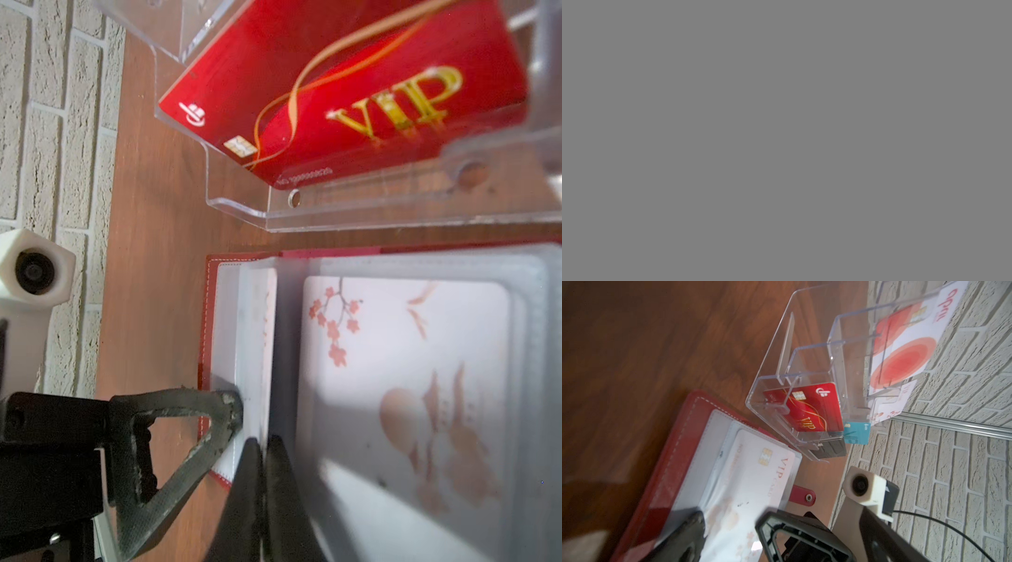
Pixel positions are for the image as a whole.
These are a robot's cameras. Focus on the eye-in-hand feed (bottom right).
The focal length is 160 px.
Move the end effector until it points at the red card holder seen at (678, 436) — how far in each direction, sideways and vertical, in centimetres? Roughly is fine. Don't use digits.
five centimetres left; five centimetres up
